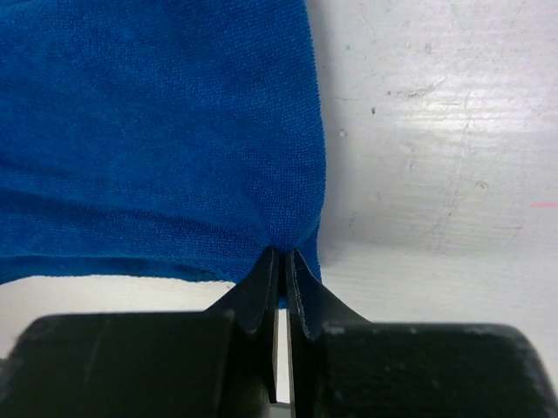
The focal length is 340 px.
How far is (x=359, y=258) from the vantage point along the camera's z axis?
0.539 feet

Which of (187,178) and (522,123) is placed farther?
(187,178)

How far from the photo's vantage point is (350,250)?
0.163 meters

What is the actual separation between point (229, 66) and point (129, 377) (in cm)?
10.8

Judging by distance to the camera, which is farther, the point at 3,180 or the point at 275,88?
the point at 3,180

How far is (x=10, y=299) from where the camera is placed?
0.234m

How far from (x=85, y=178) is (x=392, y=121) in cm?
13.4

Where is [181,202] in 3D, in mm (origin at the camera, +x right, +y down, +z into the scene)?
(-46, -5, 150)

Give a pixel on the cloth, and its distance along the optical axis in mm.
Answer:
(157, 131), 136 mm

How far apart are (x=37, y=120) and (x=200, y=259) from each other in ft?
0.296

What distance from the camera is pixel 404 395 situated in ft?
0.096

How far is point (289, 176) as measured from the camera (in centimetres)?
13.1

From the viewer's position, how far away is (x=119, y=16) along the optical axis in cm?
11.3

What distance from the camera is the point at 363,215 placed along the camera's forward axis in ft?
0.497

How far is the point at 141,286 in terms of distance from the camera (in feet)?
0.663

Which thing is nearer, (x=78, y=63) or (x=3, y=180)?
(x=78, y=63)

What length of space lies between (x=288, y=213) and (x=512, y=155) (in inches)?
3.43

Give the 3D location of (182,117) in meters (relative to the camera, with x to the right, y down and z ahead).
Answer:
(-0.040, -0.037, 0.131)
